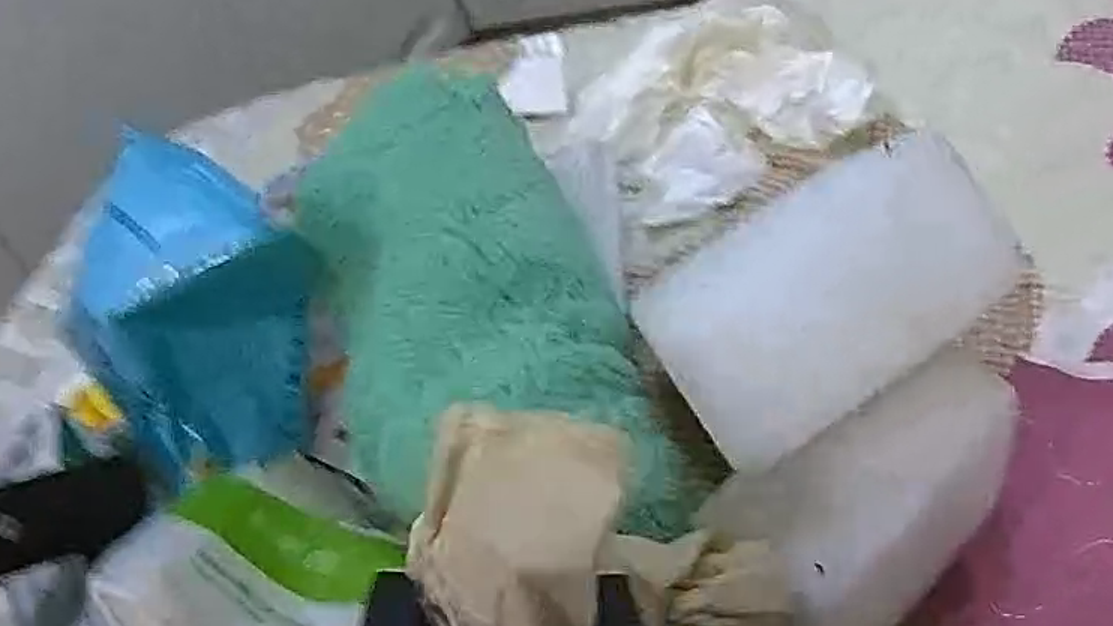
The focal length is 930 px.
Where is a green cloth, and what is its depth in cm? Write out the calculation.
Location: (468, 284)
Edges: (346, 374), (608, 277)
Span in pixels = sqrt((608 - 346)**2 + (374 - 277)**2) = 279 px
True span ~ 5.9 cm
Depth = focal length * true span / span in pixels = 930 * 5.9 / 279 = 19.7 cm
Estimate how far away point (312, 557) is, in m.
0.167
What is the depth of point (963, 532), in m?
0.152
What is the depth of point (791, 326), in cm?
13.2
